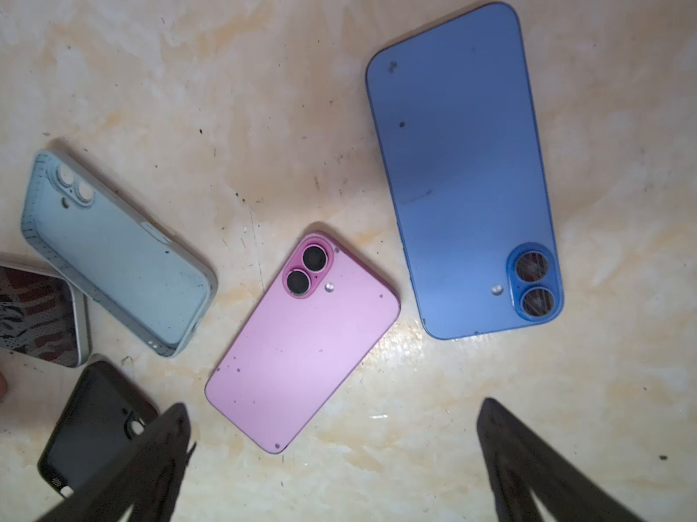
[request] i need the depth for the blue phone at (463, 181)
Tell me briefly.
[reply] Looks like 5.9 in.
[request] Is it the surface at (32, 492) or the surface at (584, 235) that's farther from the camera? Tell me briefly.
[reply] The surface at (32, 492).
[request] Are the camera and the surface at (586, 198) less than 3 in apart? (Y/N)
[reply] N
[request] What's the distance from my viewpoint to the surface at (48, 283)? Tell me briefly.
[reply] Looks like 8.2 in.
